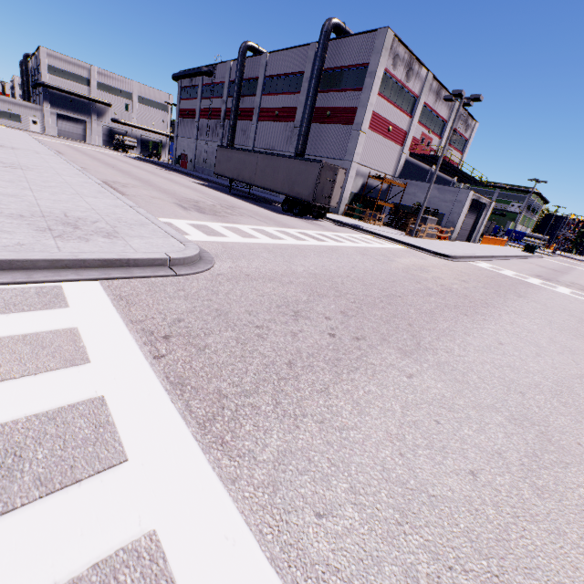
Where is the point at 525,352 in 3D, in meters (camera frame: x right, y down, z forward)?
(5.07, 1.32, 6.34)

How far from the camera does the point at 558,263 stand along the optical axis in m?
39.7

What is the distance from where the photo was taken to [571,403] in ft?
15.5

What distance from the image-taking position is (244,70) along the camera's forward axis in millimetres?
35406

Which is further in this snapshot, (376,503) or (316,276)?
(316,276)

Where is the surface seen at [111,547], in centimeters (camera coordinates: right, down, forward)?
(-111, 157, 180)

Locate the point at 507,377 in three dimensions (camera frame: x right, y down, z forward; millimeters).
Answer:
(3756, 1485, 5082)

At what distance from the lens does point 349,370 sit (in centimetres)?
420

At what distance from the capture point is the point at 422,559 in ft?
6.95

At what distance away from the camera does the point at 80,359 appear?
10.6ft

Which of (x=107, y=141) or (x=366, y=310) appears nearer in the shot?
(x=366, y=310)

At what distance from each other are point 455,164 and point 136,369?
4904cm

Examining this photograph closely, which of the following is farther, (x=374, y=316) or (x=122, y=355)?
(x=374, y=316)

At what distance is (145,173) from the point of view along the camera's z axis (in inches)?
1061

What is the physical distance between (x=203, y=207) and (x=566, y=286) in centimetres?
2276

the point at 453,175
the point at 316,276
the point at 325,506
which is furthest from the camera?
the point at 453,175

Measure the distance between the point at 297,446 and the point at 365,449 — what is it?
706mm

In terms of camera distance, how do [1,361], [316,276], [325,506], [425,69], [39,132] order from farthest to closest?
[39,132], [425,69], [316,276], [1,361], [325,506]

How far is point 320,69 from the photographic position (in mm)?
26750

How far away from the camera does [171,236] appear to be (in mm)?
7727

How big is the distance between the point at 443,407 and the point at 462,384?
0.90m

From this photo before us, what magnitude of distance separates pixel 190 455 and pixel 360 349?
313 cm

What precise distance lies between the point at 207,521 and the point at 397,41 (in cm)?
3356
